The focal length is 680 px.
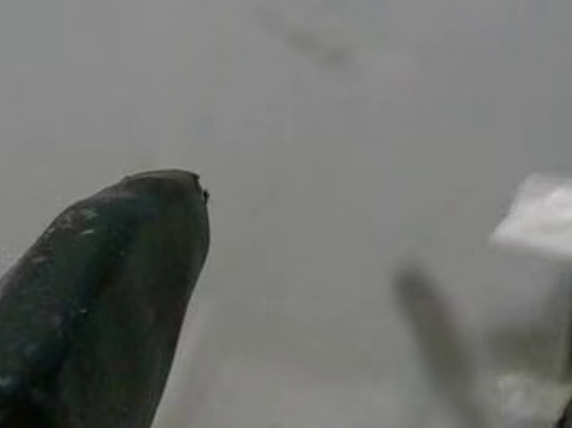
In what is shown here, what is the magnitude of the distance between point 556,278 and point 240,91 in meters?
0.133

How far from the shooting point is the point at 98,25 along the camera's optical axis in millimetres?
238

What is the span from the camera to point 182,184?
0.099 metres

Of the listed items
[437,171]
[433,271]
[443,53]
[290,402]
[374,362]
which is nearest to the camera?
[443,53]

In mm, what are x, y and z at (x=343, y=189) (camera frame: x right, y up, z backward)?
(21, 9, -249)

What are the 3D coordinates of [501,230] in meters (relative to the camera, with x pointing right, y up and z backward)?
(0.076, -0.006, -0.232)

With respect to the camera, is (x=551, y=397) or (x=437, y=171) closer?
(x=437, y=171)

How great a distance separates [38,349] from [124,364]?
0.050 ft

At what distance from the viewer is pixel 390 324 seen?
1.030 ft

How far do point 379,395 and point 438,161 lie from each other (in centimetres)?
20.1

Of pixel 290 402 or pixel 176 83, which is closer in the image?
pixel 176 83

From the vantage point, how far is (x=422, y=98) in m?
0.200

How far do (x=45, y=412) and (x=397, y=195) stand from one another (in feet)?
0.620

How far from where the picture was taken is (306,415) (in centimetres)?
44.9

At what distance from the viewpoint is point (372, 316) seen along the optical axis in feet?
1.033

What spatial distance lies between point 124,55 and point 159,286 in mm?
175

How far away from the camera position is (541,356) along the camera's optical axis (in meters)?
0.285

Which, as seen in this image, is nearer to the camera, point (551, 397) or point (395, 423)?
point (551, 397)

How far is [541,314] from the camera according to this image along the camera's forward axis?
0.860ft

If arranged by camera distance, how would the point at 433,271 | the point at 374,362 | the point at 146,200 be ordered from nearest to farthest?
the point at 146,200, the point at 433,271, the point at 374,362

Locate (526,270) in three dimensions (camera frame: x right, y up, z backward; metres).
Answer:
(0.090, -0.021, -0.244)

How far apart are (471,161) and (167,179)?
0.452ft

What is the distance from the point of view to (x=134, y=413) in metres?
0.082
